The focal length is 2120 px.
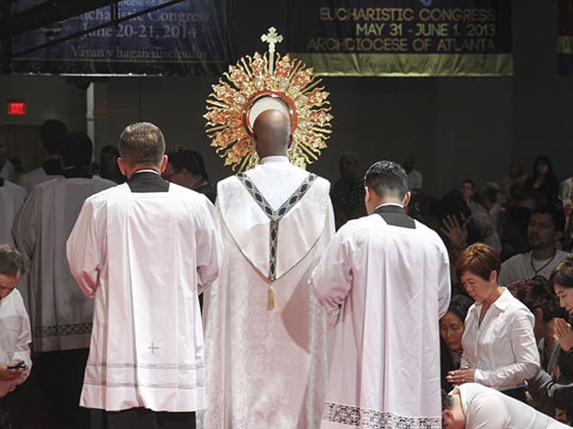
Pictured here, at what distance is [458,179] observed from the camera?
2837cm

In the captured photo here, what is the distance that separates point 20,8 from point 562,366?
996 cm

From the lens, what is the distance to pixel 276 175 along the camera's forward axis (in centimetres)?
1088

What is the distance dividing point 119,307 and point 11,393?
14.8 ft

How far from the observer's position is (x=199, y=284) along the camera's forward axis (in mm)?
10211

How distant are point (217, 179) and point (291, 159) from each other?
16.0 m

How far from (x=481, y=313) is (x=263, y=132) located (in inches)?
60.9

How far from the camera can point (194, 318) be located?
9962mm

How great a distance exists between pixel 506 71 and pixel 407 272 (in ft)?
34.1

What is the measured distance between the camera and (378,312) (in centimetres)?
1004

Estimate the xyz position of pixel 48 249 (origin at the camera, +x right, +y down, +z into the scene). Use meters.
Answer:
(-1.54, 0.23, 13.75)

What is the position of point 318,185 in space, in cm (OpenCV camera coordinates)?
(17, -15, 1096)

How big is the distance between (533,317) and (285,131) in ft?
5.29

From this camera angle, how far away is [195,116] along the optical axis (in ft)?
89.6

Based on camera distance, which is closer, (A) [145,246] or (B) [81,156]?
(A) [145,246]

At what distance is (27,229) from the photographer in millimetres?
13761

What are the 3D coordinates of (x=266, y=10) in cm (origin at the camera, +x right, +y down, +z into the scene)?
(-26, -262, 2723)

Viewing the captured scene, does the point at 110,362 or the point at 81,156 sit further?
the point at 81,156

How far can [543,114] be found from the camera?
29.0 m

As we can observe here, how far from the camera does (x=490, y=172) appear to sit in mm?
28264

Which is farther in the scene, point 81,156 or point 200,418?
point 81,156
